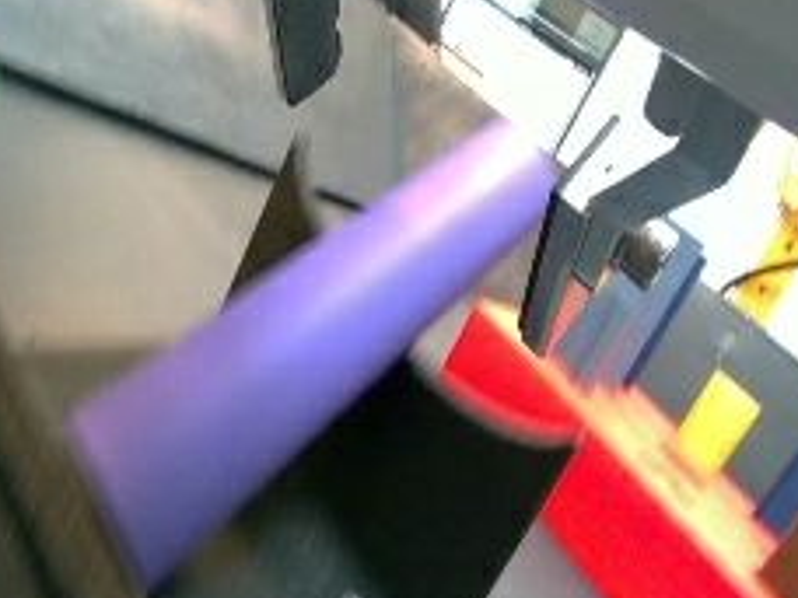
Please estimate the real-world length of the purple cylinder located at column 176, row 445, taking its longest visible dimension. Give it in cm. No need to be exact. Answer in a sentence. The maximum extent of the purple cylinder located at column 176, row 445 is roughly 14 centimeters.
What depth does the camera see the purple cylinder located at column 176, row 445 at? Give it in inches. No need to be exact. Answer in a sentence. The purple cylinder located at column 176, row 445 is at a depth of 4 inches.
